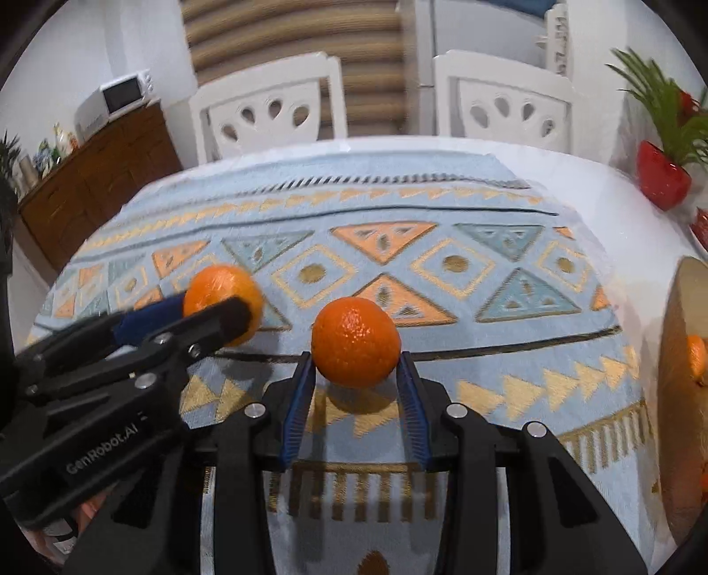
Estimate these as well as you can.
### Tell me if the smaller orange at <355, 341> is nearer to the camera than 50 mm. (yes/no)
No.

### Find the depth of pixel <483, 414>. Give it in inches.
Depth: 4.6 in.

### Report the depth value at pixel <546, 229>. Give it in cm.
I'd estimate 19.3 cm.

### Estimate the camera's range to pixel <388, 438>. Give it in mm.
The camera is 118 mm from pixel <388, 438>.

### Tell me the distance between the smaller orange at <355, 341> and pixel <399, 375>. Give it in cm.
About 2.5 cm.

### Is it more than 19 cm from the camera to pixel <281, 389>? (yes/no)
No.

